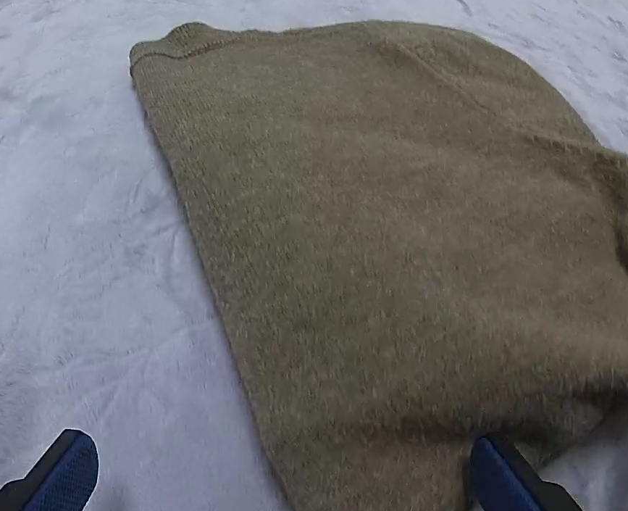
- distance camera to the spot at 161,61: 23.4 cm
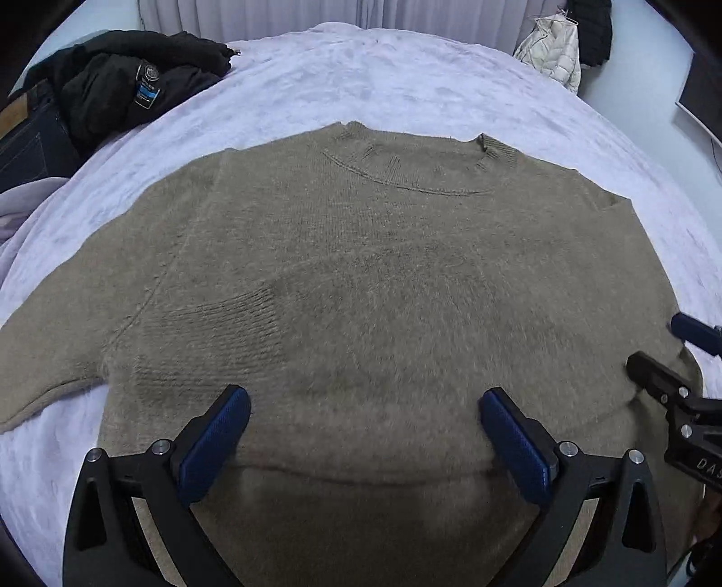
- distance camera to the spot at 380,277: 13.4 cm
